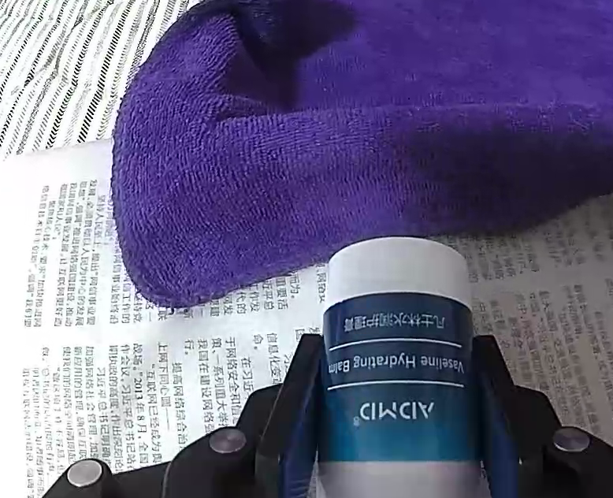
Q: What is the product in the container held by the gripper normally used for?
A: It is normally used to moisturise the skin.
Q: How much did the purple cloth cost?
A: Can't tell from the photo
Q: The surface at (x=303, y=47) — depth?
A: 17.8 cm.
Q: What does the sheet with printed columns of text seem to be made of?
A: Paper, like newsprint
Q: How much extra depth does the purple towel seen at (x=521, y=72) have over the surface at (x=451, y=445)?
A: Roughly 8.3 cm.
Q: Camera-to-blue Vaseline balm label seen at (x=395, y=388) range?
A: Close to 8.7 cm.
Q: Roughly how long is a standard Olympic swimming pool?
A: An Olympic swimming pool is 50 metres long.
Q: Report the point-to-point distance between the blue Vaseline balm label seen at (x=395, y=388) and the purple towel seen at (x=521, y=72).
A: Straight line: 14.1 cm.
